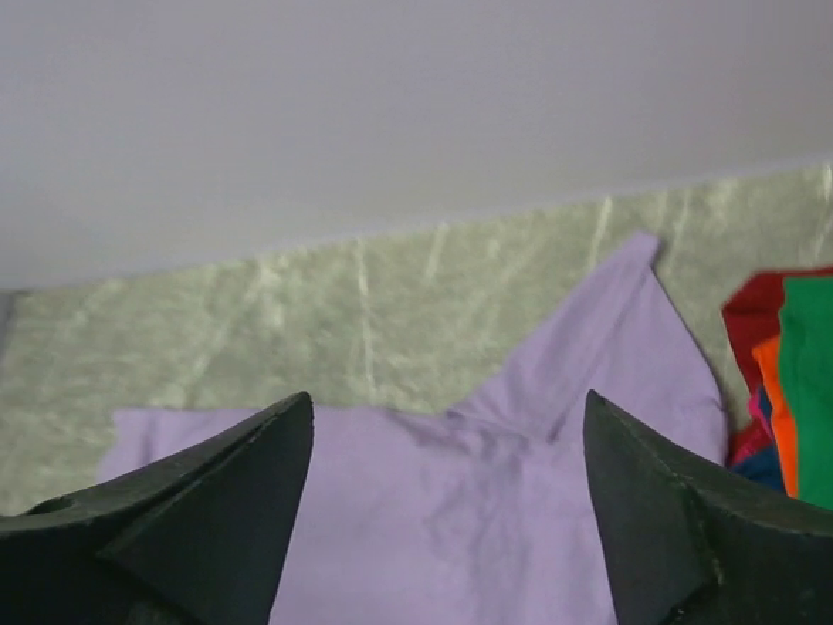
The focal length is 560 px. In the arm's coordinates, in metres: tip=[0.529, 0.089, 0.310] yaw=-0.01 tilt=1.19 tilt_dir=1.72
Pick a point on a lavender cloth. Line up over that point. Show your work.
Lavender cloth: pixel (469, 556)
Going straight down, the gripper lands at: (609, 469)
Gap right in the image ~ -0.112 m
Gap up in the image ~ -0.064 m
Image right, in the arm's axes = (cos(yaw), sin(yaw)) = (cos(-0.01), sin(-0.01)) = (1.000, -0.010)
Image up, in the arm's axes = (-sin(yaw), cos(yaw)) = (0.010, 1.000)
Move = gap right * image right + gap up * image up = -0.112 * (1.000, -0.010) + (-0.064) * (0.010, 1.000) = (-0.113, -0.063) m
Target = tip + move = (0.529, 0.089) + (-0.113, -0.063) = (0.416, 0.026) m
Length of the move = sqrt((-0.113)**2 + (-0.063)**2) = 0.129 m
Lined up before moving (within 0.02 m)? 0.129 >= 0.02, so no
